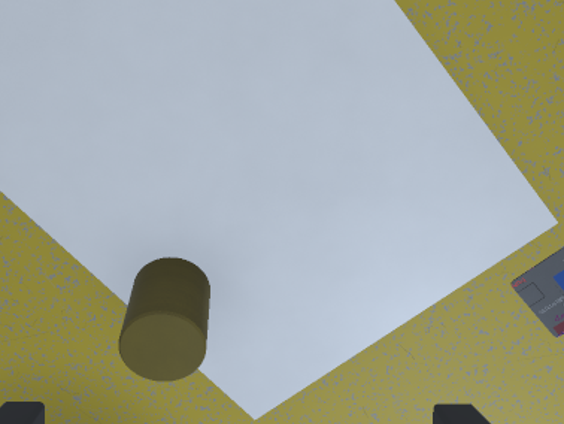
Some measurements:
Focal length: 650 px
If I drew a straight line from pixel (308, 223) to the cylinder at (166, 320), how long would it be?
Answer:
96 mm
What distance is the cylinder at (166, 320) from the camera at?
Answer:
332 mm
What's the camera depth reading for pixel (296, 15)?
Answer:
317 mm
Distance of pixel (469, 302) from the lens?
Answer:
405 mm
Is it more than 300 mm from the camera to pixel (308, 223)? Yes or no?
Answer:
Yes
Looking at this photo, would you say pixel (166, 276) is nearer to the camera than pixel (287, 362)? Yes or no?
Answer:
Yes
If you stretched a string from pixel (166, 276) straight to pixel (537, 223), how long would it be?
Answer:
211 mm
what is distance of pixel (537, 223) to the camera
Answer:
380 mm
